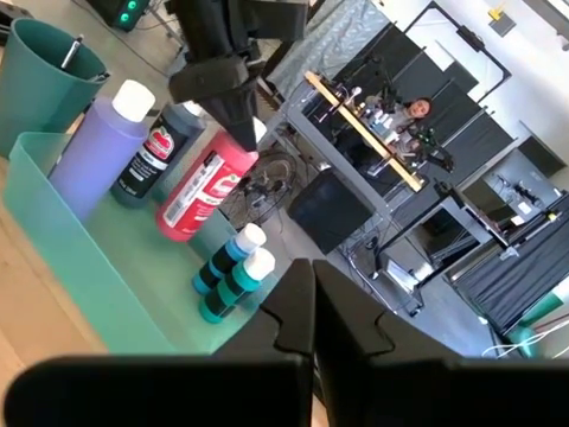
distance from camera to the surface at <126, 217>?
0.45 meters, roughly.
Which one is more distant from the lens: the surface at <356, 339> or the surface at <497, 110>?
Probably the surface at <497, 110>.
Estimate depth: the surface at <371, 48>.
It's roughly 4.70 meters from the lens.
